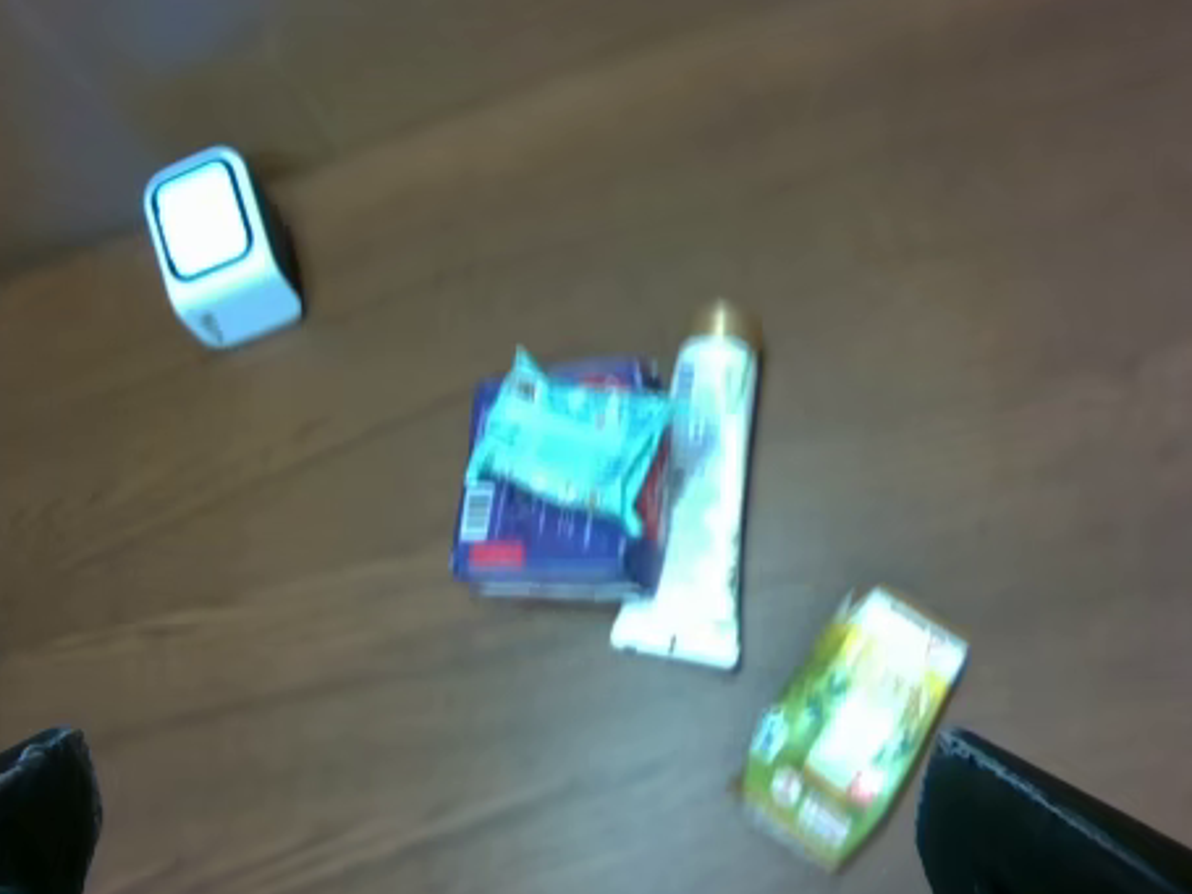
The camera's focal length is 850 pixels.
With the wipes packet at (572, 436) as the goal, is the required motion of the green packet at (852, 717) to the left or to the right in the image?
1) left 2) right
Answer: 1
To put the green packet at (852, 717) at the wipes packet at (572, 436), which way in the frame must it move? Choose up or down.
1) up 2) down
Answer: 1
